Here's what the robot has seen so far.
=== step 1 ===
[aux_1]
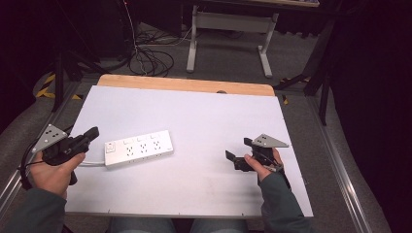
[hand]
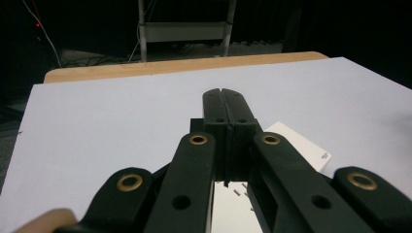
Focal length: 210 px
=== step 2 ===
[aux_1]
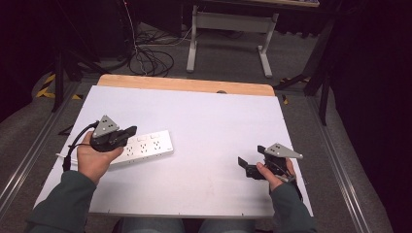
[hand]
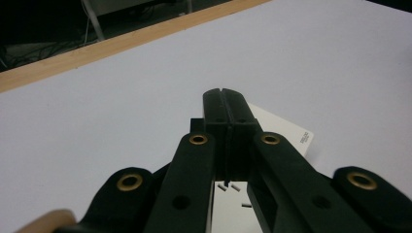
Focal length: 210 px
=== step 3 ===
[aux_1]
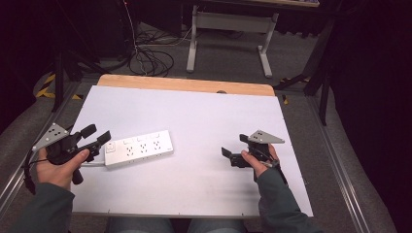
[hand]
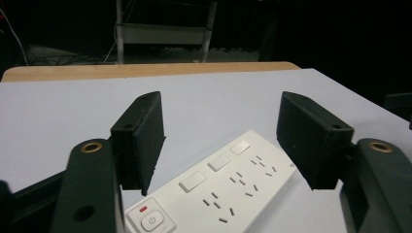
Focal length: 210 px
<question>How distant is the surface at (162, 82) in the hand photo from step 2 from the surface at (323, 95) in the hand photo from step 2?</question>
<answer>Approx. 0.224 meters.</answer>
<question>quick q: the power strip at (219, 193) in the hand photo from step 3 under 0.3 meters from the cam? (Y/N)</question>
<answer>Y.</answer>
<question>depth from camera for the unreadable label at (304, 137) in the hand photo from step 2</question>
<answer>Approx. 0.206 meters.</answer>
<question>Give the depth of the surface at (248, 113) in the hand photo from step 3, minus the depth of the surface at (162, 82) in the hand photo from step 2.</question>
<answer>0.102 meters.</answer>
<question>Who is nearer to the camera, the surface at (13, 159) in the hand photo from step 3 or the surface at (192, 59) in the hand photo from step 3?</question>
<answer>The surface at (13, 159) in the hand photo from step 3.</answer>
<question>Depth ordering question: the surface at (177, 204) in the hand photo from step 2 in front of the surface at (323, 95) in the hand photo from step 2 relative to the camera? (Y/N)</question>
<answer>Y.</answer>
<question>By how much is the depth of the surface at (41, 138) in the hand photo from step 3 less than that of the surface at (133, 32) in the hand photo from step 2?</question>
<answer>0.199 meters.</answer>
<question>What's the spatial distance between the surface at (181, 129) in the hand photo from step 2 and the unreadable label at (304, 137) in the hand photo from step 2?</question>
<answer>Approx. 0.133 meters.</answer>
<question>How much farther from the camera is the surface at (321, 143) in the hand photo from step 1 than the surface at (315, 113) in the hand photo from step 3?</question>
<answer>0.248 meters.</answer>
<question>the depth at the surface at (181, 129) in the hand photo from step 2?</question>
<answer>Approx. 0.249 meters.</answer>
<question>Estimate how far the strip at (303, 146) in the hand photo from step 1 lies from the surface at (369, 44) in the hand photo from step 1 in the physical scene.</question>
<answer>Approx. 1.050 meters.</answer>
